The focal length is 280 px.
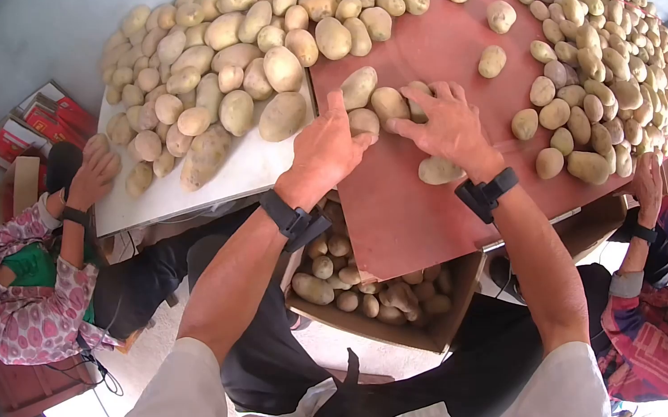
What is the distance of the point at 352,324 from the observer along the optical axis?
0.596m

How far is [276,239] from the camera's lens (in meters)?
0.302

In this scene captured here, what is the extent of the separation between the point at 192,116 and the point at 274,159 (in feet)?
0.520

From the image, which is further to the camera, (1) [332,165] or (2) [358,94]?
(2) [358,94]

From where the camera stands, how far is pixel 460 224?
16.18 inches

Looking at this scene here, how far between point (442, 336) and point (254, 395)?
0.442 m

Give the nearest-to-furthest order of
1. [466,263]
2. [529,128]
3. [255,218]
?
[255,218]
[529,128]
[466,263]

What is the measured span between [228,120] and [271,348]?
361 millimetres

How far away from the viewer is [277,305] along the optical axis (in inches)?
17.52

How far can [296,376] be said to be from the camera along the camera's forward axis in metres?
0.375

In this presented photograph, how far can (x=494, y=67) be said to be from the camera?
1.273 ft

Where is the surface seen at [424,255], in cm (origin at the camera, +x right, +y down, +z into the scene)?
(13.9, 7.3, 40.5)

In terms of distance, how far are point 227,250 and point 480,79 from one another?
49.7cm

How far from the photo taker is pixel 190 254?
1.226 feet

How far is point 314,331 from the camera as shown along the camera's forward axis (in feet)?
2.661

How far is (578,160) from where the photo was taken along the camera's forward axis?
1.166 feet

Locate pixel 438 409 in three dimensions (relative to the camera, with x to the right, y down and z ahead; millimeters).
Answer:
(158, 333, 335)

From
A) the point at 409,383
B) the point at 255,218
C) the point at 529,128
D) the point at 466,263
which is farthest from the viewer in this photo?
the point at 466,263

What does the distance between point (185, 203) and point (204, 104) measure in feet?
0.592

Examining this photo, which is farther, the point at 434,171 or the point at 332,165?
the point at 434,171

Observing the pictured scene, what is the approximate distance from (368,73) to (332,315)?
1.692 ft

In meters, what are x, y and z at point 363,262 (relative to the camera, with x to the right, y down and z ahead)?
(0.043, 0.082, 0.407)
